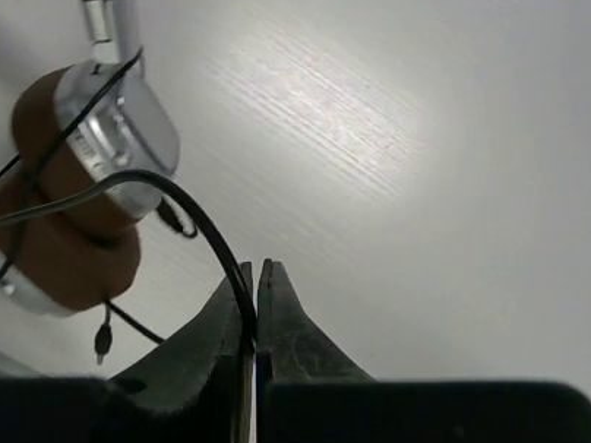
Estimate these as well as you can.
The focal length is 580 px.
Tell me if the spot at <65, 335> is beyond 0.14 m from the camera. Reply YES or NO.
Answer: YES
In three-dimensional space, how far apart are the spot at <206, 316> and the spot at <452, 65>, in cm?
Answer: 35.3 cm
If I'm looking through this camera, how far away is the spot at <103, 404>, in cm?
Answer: 3.4 cm
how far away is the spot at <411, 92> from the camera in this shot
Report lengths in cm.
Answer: 39.9 cm
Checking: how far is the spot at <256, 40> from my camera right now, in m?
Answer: 0.365 m
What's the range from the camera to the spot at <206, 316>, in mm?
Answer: 104 mm
